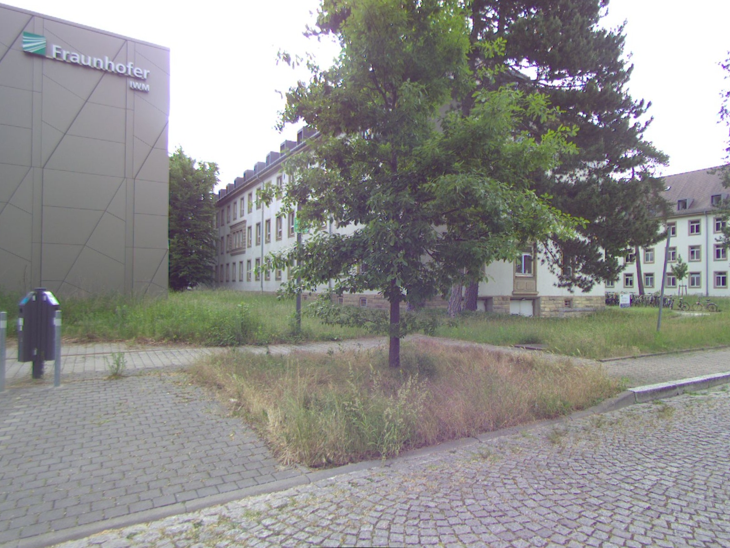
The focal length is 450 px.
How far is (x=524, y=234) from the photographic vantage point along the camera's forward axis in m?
8.10

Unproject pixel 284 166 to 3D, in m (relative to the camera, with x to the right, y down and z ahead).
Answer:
(-1.16, -1.49, 6.51)

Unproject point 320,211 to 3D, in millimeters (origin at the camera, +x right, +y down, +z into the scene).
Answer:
(-850, -1151, 8564)

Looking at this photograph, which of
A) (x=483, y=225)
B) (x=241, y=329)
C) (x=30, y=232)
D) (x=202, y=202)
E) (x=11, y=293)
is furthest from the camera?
(x=202, y=202)

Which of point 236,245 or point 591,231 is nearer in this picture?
point 591,231

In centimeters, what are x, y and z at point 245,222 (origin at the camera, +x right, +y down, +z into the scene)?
(-1292, -535, 4869)

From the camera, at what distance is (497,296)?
2630 cm

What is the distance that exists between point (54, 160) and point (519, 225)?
15463 mm

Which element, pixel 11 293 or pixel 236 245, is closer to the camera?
pixel 11 293

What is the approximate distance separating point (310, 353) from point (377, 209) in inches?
144

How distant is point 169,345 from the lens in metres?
10.5

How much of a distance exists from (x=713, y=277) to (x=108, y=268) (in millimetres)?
75317

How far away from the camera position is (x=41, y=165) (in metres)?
15.1

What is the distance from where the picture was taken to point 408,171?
23.0 feet

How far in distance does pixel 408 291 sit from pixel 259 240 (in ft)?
129

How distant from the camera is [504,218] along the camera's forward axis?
7.56 m

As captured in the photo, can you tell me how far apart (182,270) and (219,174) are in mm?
15048

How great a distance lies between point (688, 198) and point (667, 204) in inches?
485

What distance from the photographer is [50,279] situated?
1517 cm

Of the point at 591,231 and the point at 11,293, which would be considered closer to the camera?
the point at 11,293

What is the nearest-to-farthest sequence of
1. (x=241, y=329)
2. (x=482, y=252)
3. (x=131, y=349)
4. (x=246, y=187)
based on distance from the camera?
1. (x=482, y=252)
2. (x=131, y=349)
3. (x=241, y=329)
4. (x=246, y=187)

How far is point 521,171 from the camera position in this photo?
7.21 m

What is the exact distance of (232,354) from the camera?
8285mm
